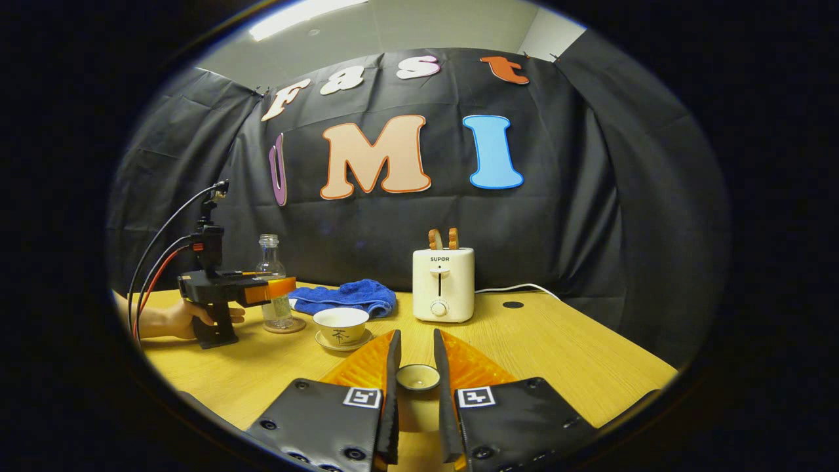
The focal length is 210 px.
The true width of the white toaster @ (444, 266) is 126 millimetres.
